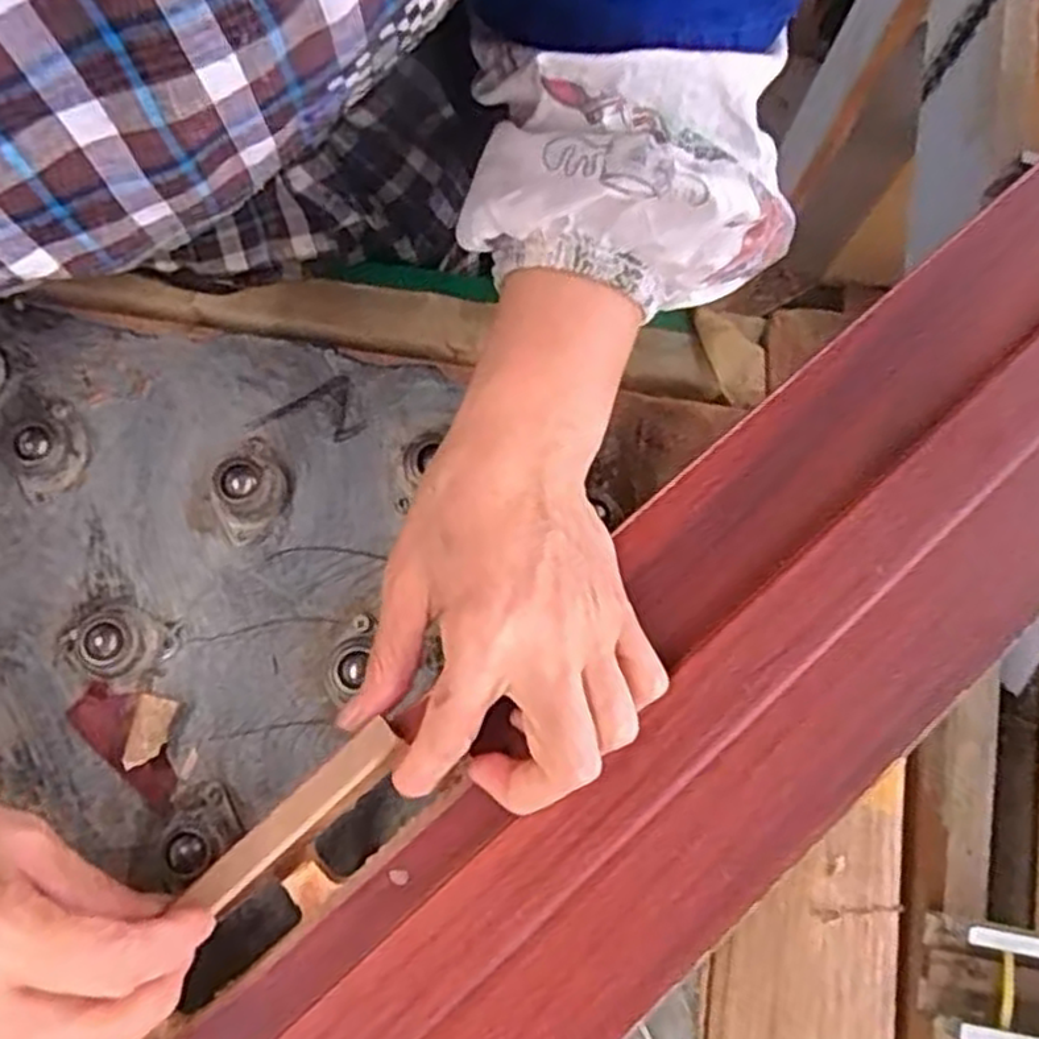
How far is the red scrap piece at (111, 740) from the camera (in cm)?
35.0
